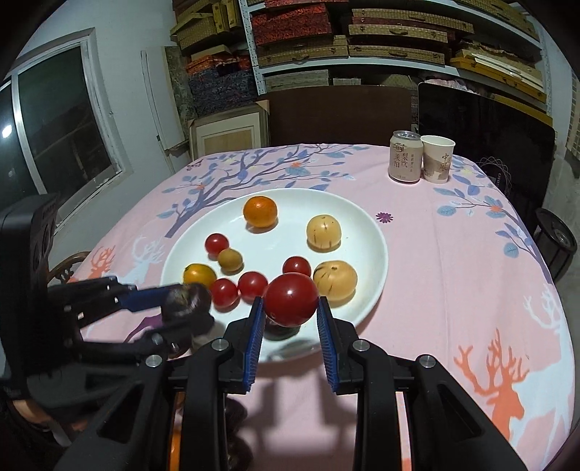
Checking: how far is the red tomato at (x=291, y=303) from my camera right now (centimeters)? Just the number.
11.1

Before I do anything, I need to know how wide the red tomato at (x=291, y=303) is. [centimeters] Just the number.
2.9

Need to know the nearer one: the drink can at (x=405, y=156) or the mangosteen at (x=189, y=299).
mangosteen

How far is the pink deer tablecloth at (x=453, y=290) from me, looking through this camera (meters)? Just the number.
0.194

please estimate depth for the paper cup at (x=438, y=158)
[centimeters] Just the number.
32.5

